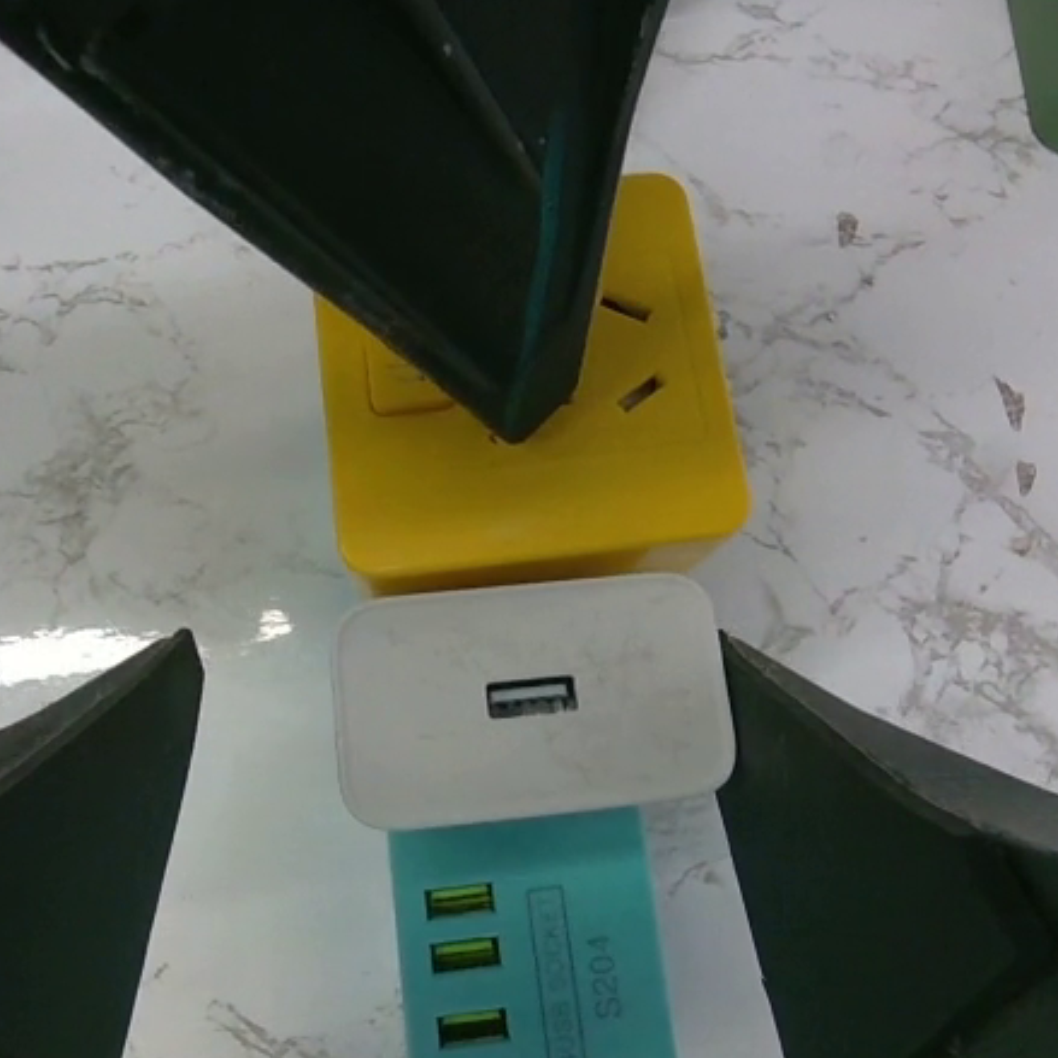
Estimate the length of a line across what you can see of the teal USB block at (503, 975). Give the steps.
Actual size ≈ 4.8 cm
Opposite edges: (402, 986), (661, 958)
Size in the image = √((661 - 402)² + (986 - 958)²) = 261 px
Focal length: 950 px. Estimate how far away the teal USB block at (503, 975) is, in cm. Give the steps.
Distance = focal length × actual size / size in the image = 950 × 4.8 / 261 = 17.5 cm
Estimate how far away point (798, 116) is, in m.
0.26
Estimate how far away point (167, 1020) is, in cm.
19.3
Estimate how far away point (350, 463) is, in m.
0.13
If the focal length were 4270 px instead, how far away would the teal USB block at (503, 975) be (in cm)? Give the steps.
Distance = focal length × actual size / size in the image = 4270 × 4.8 / 261 = 78.5 cm
